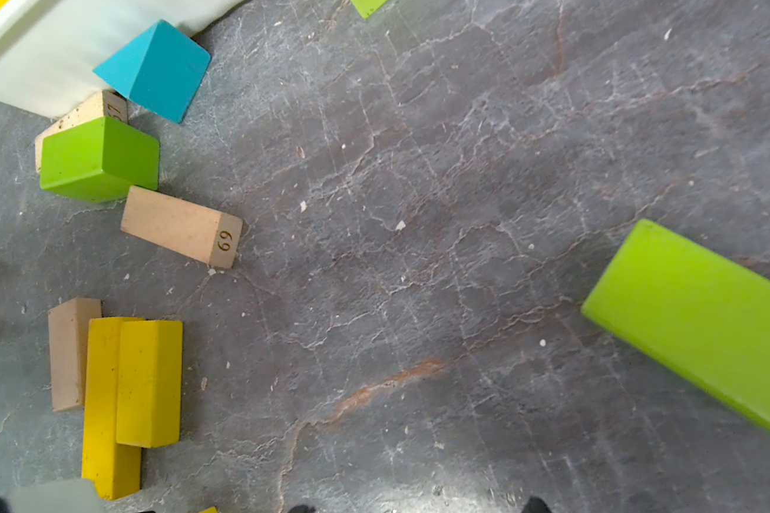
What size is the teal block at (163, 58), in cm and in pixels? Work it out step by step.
Actual span ~ 4.1 cm
Endpoints: (133, 101), (182, 33)
Span in the image = sqrt((182 - 133)**2 + (101 - 33)**2) = 84 px
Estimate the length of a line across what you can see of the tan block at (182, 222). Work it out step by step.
Actual span ~ 2.4 cm
Endpoints: (174, 250), (189, 202)
Span in the image = sqrt((189 - 174)**2 + (250 - 202)**2) = 50 px
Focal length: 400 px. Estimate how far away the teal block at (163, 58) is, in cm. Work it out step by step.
Depth = focal length * actual span / span in the image = 400 * 4.1 / 84 = 19.5 cm
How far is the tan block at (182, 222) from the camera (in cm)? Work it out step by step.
Depth = focal length * actual span / span in the image = 400 * 2.4 / 50 = 19.2 cm
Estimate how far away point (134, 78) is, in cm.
19.9
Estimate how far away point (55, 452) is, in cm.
25.7
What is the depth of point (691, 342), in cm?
10.0
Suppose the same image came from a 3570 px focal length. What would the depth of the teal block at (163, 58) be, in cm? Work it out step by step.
Depth = focal length * actual span / span in the image = 3570 * 4.1 / 84 = 174.2 cm
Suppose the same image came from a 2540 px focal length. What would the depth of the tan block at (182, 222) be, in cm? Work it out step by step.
Depth = focal length * actual span / span in the image = 2540 * 2.4 / 50 = 121.9 cm
